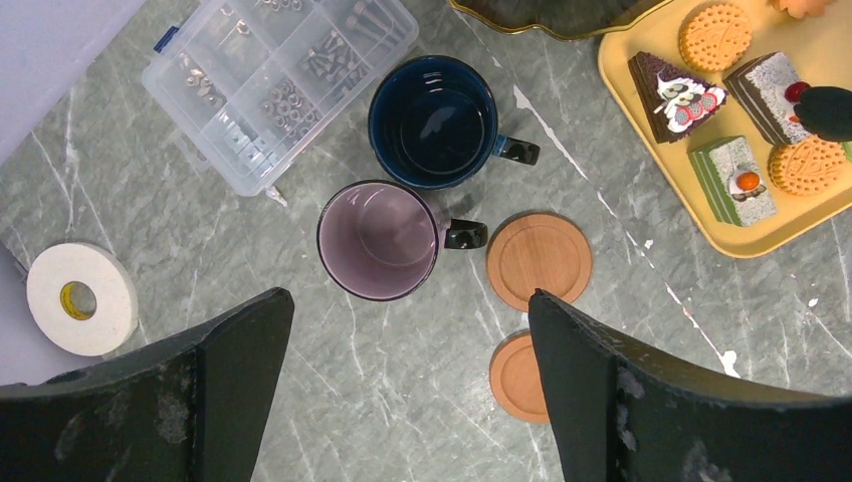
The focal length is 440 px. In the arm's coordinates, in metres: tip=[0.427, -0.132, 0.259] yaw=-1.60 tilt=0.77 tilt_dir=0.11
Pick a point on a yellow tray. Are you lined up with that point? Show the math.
Yellow tray: at (815, 39)
Where the gripper would land, going straight down: (448, 238)
Error right in the picture ≈ 0.268 m
Error up in the picture ≈ 0.151 m
Picture right, in the arm's axes = (cos(yaw), sin(yaw)) = (cos(-1.60), sin(-1.60)) = (-0.029, -1.000)
Picture up, in the arm's axes = (-sin(yaw), cos(yaw)) = (1.000, -0.029)
Move = error right * picture right + error up * picture up = 0.268 * (-0.029, -1.000) + 0.151 * (1.000, -0.029) = (0.143, -0.272) m
New position = tip + move = (0.427, -0.132) + (0.143, -0.272) = (0.570, -0.404) m
Length of the move = sqrt(0.143^2 + (-0.272)^2) = 0.307 m
Lined up (within 0.02 m)? 0.307 >= 0.02, so no
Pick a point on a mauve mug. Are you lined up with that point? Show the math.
Mauve mug: at (383, 235)
Where the gripper would land, going straight down: (448, 238)
Error right in the picture ≈ -0.065 m
Error up in the picture ≈ -0.007 m
Picture right, in the arm's axes = (cos(yaw), sin(yaw)) = (cos(-1.60), sin(-1.60)) = (-0.029, -1.000)
Picture up, in the arm's axes = (-sin(yaw), cos(yaw)) = (1.000, -0.029)
Move = error right * picture right + error up * picture up = -0.065 * (-0.029, -1.000) + (-0.007) * (1.000, -0.029) = (-0.005, 0.065) m
New position = tip + move = (0.427, -0.132) + (-0.005, 0.065) = (0.422, -0.067) m
Length of the move = sqrt((-0.005)^2 + 0.065^2) = 0.065 m
Lined up (within 0.02 m)? 0.065 >= 0.02, so no
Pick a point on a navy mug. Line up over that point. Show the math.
Navy mug: at (436, 140)
Where the gripper would land, going straight down: (448, 238)
Error right in the picture ≈ -0.018 m
Error up in the picture ≈ 0.077 m
Picture right, in the arm's axes = (cos(yaw), sin(yaw)) = (cos(-1.60), sin(-1.60)) = (-0.029, -1.000)
Picture up, in the arm's axes = (-sin(yaw), cos(yaw)) = (1.000, -0.029)
Move = error right * picture right + error up * picture up = -0.018 * (-0.029, -1.000) + 0.077 * (1.000, -0.029) = (0.078, 0.016) m
New position = tip + move = (0.427, -0.132) + (0.078, 0.016) = (0.505, -0.116) m
Length of the move = sqrt(0.078^2 + 0.016^2) = 0.080 m
Lined up to begin with (within 0.02 m)? 0.080 >= 0.02, so no
